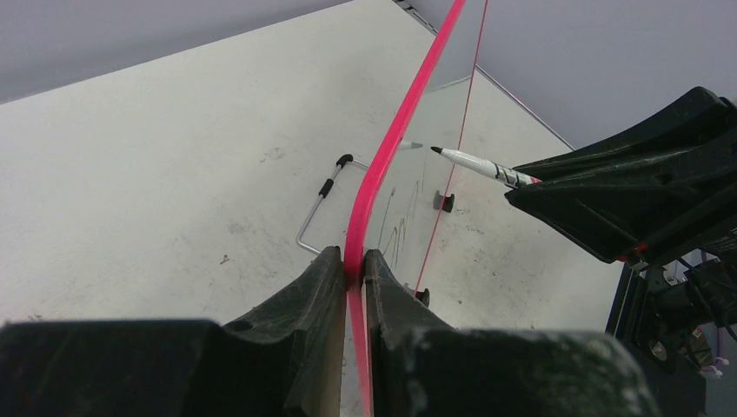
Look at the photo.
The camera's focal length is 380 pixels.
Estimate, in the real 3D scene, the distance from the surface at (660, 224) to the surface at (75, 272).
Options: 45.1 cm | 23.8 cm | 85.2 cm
45.1 cm

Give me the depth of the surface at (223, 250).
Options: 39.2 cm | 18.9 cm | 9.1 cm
39.2 cm

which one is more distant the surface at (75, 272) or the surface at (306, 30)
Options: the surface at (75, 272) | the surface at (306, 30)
the surface at (306, 30)

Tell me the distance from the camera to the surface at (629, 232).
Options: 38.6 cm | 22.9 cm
22.9 cm

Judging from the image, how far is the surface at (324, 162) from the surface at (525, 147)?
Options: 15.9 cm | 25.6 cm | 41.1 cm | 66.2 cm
41.1 cm

